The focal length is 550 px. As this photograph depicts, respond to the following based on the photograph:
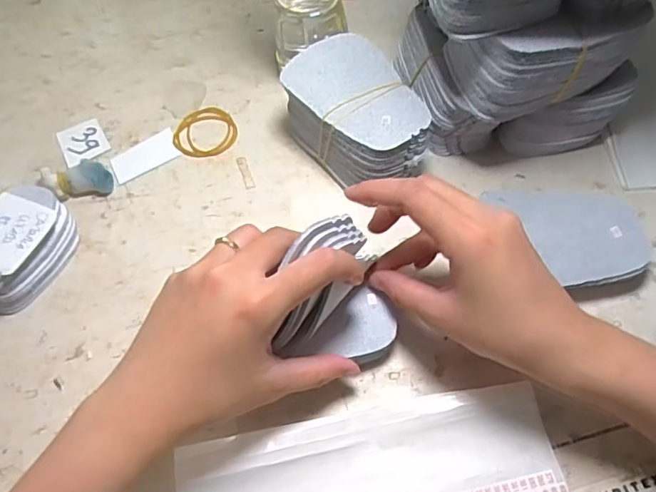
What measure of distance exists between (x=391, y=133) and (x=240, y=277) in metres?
0.146

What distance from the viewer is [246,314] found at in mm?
256

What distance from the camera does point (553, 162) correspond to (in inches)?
16.08

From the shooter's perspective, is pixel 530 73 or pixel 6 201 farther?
pixel 6 201

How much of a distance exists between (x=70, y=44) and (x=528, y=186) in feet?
1.294

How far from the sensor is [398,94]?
1.213 feet

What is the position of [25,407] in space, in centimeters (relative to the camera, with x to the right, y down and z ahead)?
(-18.0, 9.6, 32.7)

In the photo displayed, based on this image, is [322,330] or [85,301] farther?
[85,301]

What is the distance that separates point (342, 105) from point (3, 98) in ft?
0.939

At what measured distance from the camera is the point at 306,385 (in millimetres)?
293

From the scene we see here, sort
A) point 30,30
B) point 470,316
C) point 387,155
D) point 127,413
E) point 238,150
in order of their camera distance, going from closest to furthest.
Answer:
point 127,413, point 470,316, point 387,155, point 238,150, point 30,30

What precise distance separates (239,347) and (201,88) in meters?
0.266

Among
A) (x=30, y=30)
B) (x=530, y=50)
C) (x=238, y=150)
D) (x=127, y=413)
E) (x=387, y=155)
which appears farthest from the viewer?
(x=30, y=30)

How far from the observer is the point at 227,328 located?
0.254 metres

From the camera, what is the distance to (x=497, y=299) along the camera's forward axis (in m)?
0.268

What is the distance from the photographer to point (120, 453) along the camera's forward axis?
0.244 metres

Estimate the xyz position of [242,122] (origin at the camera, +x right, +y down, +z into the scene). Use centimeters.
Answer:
(-6.7, -9.6, 42.9)

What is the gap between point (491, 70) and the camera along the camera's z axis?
0.326m

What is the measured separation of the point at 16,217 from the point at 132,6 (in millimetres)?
246

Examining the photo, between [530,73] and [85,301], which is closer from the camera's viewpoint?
[530,73]

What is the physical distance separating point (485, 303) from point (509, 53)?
14.5cm

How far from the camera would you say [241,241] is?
29.5cm

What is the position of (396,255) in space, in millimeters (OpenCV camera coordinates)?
(40, 6, 327)
